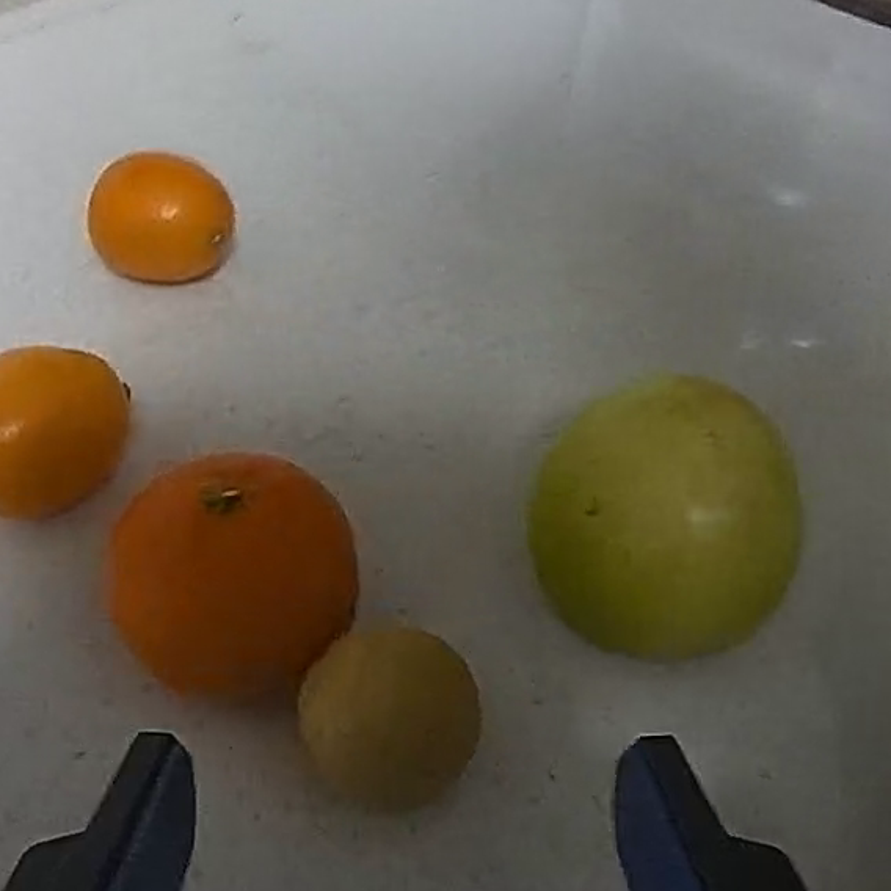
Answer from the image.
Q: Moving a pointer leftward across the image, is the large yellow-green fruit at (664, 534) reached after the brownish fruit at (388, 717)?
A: no
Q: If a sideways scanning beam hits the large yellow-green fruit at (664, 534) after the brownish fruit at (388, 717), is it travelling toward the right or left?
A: right
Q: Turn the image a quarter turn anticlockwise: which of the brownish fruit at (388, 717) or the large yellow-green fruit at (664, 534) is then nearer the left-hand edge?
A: the large yellow-green fruit
